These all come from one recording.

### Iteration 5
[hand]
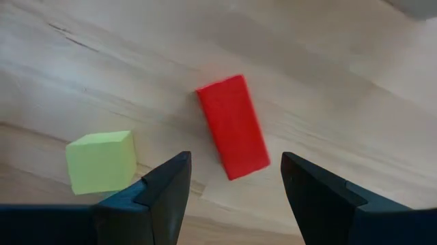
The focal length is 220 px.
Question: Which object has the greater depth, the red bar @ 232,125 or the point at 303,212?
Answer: red bar @ 232,125


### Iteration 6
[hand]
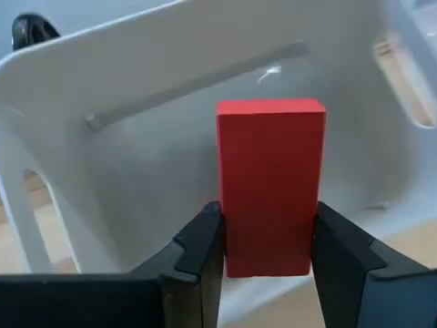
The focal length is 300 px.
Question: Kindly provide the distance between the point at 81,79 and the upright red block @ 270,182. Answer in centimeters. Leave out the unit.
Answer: 11.1

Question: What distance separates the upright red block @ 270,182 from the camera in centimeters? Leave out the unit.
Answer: 8.7

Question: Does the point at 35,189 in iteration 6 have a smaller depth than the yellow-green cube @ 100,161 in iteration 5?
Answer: No.


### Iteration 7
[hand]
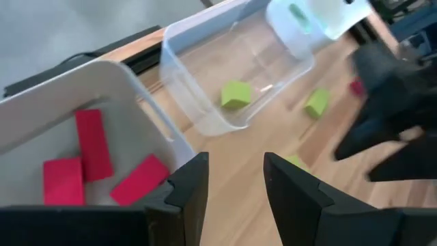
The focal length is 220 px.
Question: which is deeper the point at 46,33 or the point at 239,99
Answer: point at 46,33


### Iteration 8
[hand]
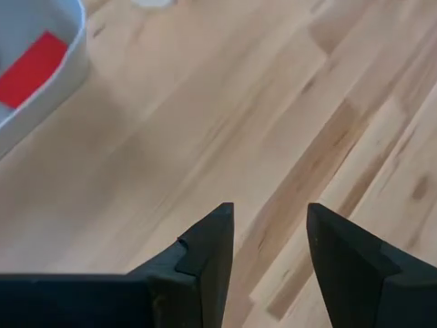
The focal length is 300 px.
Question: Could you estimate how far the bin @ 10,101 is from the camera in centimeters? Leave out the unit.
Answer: 21.8

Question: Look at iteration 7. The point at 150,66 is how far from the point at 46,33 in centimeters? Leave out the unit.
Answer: 107.8


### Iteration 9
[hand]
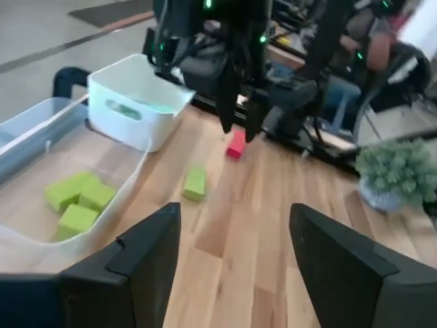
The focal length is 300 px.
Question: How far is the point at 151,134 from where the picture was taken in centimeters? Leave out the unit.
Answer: 45.5

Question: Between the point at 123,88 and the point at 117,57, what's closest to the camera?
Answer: point at 123,88

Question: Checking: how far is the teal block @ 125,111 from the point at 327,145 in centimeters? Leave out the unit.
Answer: 46.8

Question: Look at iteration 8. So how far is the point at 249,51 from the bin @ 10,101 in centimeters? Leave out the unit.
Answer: 19.5

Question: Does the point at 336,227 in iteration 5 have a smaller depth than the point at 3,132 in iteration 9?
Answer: Yes.

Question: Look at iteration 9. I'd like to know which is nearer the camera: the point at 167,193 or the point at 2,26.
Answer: point at 167,193

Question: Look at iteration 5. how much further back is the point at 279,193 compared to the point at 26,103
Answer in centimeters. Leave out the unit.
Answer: 3.7

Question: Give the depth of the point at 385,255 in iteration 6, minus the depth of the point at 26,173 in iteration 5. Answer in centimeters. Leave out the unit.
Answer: -7.7

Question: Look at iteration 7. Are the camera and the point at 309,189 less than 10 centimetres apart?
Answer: Yes.

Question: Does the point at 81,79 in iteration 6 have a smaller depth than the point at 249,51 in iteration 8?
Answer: Yes.

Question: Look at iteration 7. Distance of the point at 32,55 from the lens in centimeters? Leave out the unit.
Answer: 97.1

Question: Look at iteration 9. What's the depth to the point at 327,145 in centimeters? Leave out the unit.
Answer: 69.2

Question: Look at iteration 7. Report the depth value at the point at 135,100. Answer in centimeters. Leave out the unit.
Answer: 22.9

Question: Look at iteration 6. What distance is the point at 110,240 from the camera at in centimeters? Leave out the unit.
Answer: 18.0

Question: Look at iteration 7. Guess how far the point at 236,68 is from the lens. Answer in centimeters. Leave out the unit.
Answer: 35.6

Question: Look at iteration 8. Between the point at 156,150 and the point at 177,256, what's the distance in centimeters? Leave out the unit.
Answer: 19.8

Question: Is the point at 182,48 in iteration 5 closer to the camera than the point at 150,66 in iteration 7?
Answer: Yes.

